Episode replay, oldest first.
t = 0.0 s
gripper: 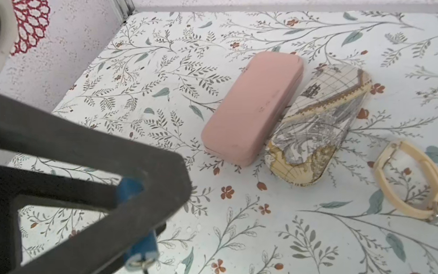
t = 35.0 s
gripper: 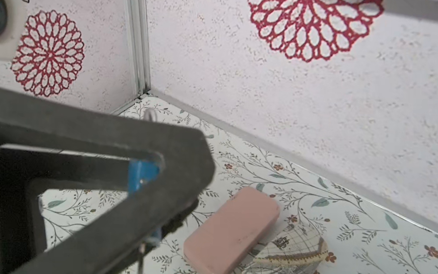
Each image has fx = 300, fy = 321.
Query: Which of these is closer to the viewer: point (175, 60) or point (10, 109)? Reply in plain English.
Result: Looking at point (175, 60) and point (10, 109), what sits nearer the lens is point (10, 109).
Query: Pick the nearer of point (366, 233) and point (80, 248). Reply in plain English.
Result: Of the two, point (366, 233) and point (80, 248), the one nearest the camera is point (80, 248).
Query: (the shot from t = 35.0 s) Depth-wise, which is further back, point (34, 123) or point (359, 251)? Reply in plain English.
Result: Of the two, point (34, 123) and point (359, 251), the farther is point (359, 251).
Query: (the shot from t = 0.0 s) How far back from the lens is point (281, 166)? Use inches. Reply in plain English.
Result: Along the camera's viewing axis, point (281, 166) is 13.3 inches out.
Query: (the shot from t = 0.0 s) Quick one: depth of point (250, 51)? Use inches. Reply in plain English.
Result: Relative to the camera, point (250, 51) sits at a depth of 19.8 inches.
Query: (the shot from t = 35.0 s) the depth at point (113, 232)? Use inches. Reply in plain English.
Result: The z-distance from the camera to point (113, 232) is 2.7 inches.
